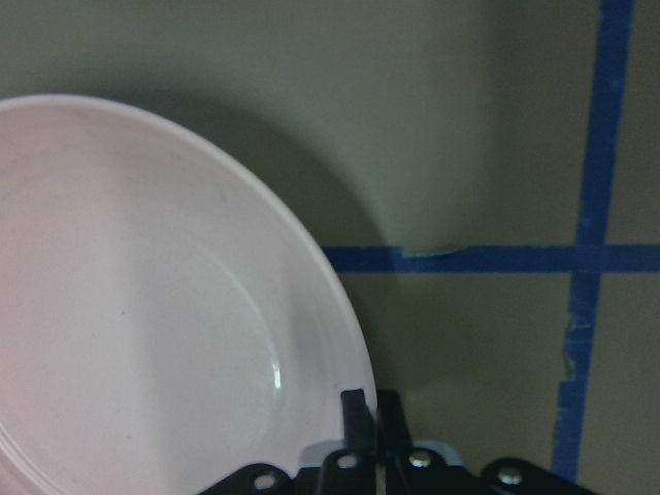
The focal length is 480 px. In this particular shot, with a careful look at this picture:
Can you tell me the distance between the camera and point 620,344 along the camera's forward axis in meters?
0.19

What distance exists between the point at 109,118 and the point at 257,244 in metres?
0.06

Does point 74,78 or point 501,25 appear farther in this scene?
point 74,78

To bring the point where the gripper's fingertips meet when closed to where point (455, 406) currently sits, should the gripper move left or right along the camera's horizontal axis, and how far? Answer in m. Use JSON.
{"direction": "right", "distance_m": 0.039}

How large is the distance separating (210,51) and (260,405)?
0.461 ft

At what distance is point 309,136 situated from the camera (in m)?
0.19

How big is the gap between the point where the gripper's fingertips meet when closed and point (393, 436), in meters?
0.03

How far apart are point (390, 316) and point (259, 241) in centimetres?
6.5

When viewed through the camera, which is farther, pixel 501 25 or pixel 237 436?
pixel 237 436

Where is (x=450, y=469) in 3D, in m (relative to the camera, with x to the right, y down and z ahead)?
(0.027, 0.053, 0.112)

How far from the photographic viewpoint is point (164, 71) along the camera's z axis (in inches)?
7.52

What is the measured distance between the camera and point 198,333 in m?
0.18

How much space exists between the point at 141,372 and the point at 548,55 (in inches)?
7.72

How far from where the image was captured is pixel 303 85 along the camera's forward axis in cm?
18.4

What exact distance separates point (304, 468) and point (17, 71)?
0.645 feet

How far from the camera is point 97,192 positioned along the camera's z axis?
0.17 m

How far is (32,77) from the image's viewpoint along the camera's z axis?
0.20 metres

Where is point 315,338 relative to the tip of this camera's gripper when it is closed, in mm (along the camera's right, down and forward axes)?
(-19, -25, 11)

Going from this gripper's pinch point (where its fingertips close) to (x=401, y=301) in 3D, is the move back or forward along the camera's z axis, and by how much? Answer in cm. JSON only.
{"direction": "forward", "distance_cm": 3.5}

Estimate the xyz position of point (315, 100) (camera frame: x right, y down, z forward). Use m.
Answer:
(-0.008, -0.057, 0.185)

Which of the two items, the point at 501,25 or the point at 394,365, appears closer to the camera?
the point at 501,25

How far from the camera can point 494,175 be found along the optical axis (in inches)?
7.10

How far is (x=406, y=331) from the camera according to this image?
0.647 feet

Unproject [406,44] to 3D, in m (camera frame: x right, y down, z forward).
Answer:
(0.027, -0.074, 0.176)

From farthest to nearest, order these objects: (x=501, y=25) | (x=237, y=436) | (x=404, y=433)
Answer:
(x=237, y=436), (x=501, y=25), (x=404, y=433)

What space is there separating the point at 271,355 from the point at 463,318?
78 millimetres

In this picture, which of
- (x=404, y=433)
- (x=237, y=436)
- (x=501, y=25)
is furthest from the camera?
(x=237, y=436)
